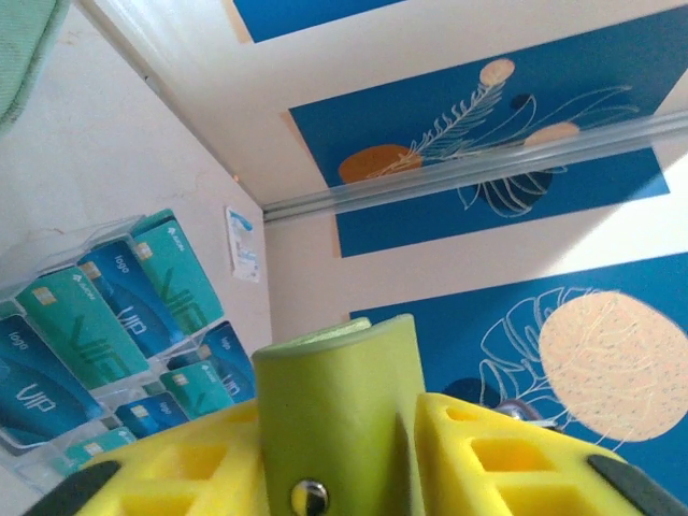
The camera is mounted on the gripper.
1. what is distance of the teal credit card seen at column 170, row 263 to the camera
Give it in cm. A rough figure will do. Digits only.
28
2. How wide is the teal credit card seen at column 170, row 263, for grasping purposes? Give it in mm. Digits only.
33
